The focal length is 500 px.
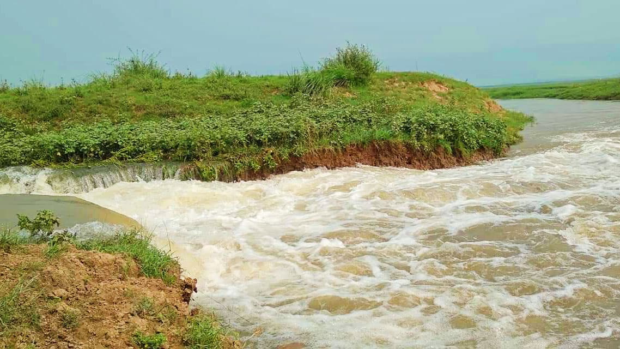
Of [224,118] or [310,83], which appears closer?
[224,118]

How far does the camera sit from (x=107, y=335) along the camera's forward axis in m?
3.43

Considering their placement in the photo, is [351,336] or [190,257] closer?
[351,336]

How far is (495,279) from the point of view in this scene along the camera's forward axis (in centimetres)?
499

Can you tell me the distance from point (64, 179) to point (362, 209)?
5565 mm

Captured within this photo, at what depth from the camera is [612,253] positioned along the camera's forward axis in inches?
216

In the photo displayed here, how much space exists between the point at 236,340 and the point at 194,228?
11.3 ft

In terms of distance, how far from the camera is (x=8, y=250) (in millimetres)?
4258

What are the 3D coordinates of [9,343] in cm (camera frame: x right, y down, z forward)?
(-189, 106, 315)

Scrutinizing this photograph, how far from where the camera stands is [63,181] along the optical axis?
9.20 metres

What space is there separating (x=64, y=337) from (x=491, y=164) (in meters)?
10.3

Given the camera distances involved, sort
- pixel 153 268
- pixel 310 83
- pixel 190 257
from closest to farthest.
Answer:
pixel 153 268 → pixel 190 257 → pixel 310 83

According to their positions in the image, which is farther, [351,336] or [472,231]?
[472,231]

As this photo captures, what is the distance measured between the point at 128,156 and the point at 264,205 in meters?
3.45

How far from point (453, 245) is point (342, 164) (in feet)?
16.8

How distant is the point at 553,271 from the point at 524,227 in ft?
4.94

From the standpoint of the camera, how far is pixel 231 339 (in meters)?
3.93

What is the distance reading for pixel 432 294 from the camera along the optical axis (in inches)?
184

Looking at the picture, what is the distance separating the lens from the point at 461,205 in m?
7.86

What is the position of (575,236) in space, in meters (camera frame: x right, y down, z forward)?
(3.24, 0.76, 6.10)

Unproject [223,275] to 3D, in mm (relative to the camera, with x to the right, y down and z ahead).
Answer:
(-952, 1107, 5477)

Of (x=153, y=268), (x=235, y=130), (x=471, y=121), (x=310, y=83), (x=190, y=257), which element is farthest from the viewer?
(x=310, y=83)

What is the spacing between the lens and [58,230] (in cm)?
529
